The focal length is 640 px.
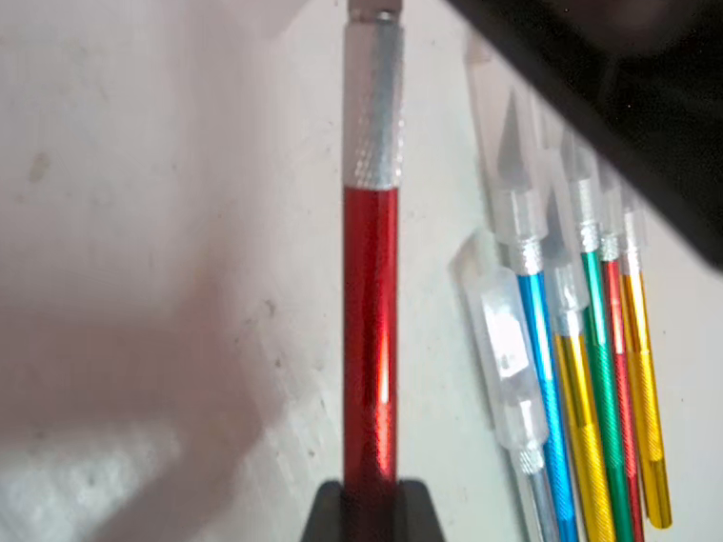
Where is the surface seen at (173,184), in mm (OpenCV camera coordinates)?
(-27, -12, 91)

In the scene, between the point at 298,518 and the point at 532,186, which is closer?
the point at 298,518

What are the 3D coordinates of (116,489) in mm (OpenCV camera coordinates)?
(-33, 27, 93)

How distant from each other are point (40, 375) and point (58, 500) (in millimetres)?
16

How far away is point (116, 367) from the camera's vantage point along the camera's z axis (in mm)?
91

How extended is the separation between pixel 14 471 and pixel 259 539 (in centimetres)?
4.4

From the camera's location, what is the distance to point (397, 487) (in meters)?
0.10

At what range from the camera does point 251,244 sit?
0.337 feet

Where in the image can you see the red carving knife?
[369,340]

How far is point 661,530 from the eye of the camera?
9.36 inches

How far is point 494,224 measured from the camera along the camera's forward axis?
15.5 cm

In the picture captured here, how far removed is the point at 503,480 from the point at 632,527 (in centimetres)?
6.7

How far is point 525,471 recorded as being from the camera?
0.537 ft

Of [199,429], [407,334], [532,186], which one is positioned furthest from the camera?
[532,186]

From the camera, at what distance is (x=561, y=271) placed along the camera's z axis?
0.540 ft

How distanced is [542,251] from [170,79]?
0.11 m

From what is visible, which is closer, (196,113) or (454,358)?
(196,113)

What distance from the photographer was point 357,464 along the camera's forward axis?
0.09 m
